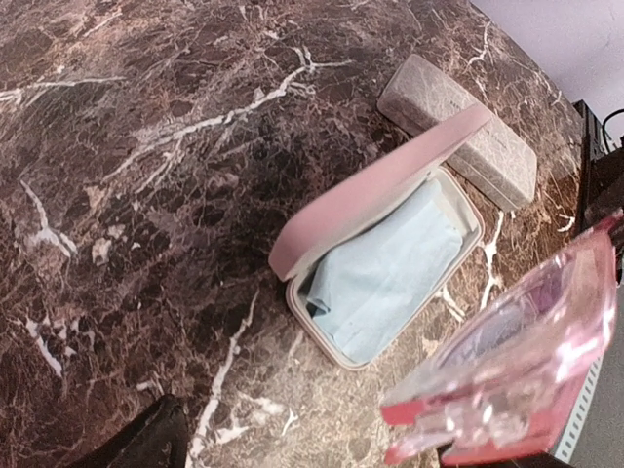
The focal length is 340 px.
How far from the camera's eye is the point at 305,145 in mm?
233

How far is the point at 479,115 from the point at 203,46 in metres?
0.214

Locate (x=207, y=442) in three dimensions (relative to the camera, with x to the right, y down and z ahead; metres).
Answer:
(-0.055, 0.118, 0.160)

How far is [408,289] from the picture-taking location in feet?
0.695

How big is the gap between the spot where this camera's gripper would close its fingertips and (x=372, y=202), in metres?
0.087

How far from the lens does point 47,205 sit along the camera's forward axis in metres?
0.170

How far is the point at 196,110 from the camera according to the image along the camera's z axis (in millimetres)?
217

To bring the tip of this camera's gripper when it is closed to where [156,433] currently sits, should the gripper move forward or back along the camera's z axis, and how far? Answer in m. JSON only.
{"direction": "back", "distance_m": 0.017}

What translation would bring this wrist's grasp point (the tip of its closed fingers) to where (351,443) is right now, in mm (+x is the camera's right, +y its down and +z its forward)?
(28, 77, 89)

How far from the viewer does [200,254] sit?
0.628 ft

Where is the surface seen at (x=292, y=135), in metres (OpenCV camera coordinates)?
(-0.008, -0.072, 0.233)

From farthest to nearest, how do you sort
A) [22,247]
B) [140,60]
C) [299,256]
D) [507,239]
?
[507,239], [140,60], [22,247], [299,256]

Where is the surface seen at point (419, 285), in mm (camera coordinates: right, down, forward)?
(78, 34, 215)

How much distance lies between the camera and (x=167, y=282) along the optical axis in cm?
18.1

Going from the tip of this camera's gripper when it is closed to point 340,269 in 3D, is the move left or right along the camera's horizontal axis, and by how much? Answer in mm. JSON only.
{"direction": "right", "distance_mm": 20}

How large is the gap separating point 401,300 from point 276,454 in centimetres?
12.4

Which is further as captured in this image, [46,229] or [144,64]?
[144,64]

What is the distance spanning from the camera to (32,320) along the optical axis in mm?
149

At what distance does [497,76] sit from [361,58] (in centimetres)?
21.4

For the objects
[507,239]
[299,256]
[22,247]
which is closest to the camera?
[299,256]

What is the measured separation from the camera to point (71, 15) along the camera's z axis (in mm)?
212

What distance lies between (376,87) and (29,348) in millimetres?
327

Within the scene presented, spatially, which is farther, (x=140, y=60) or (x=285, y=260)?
(x=140, y=60)

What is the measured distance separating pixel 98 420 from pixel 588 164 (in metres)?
0.616

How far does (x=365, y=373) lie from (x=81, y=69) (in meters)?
0.305

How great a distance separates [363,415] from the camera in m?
0.189

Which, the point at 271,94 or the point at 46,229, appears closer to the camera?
the point at 46,229
